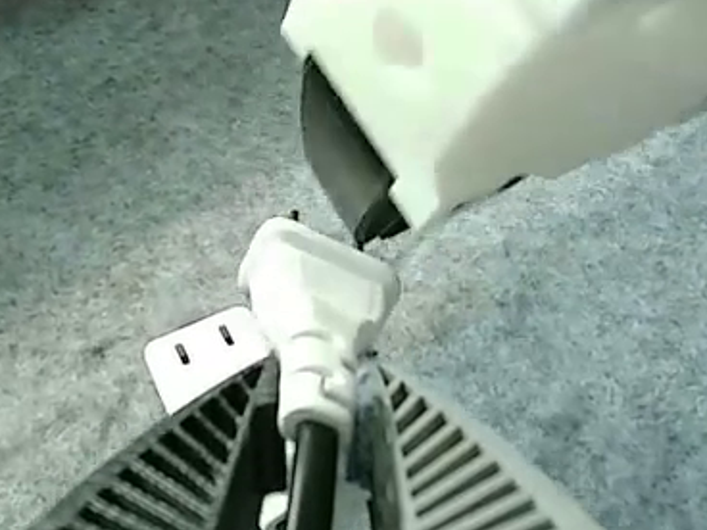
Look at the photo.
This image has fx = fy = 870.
Measured from the camera, the closer of the white outlet block seen at [204, 350] and the white two-prong plug seen at [317, 304] is the white two-prong plug.
The vector from the white outlet block seen at [204, 350] to the white two-prong plug seen at [317, 304] has a length of 9.4 centimeters.
A string stretched from the surface at [350, 58] to the surface at [552, 237] would measure 17.9 centimeters.
Straight-line distance, the surface at [187, 267] to the surface at [168, 386]: 6.0 centimeters.
